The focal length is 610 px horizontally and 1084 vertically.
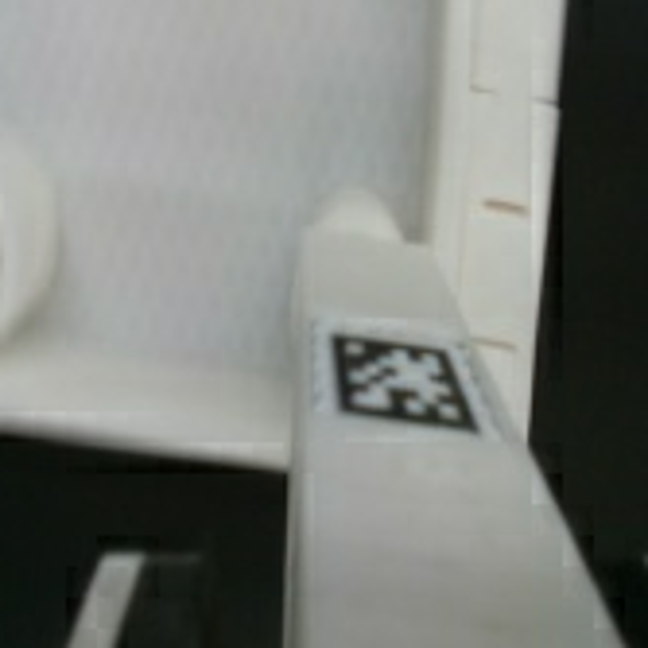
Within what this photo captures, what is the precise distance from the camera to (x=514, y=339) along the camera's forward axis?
0.16 m

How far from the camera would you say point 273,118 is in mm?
177

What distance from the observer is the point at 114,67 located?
0.17 meters

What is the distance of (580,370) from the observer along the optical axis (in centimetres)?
18.8

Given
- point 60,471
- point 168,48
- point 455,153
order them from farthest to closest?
point 60,471 > point 168,48 > point 455,153

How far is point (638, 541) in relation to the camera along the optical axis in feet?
0.64

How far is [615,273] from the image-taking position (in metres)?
0.18

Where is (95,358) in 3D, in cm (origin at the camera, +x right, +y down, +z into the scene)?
(-6.6, 0.6, 18.2)

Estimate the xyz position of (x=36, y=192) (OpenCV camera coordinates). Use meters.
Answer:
(-0.079, -0.020, 0.172)

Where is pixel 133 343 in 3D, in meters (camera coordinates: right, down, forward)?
(-0.057, 0.003, 0.187)

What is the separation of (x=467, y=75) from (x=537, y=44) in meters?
0.02

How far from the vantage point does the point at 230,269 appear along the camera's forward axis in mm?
183

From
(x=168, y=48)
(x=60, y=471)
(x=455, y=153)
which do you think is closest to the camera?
(x=455, y=153)

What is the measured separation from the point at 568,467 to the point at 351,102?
0.09m

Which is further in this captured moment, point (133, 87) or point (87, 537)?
point (87, 537)

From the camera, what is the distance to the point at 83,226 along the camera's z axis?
182 mm

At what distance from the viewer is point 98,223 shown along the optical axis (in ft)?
0.60

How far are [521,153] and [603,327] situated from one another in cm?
5.7

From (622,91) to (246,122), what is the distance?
4.34 inches

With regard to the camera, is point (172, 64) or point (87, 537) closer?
point (172, 64)

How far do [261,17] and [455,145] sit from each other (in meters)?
0.06

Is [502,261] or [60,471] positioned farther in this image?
[60,471]

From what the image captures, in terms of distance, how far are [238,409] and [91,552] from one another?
6.4 centimetres
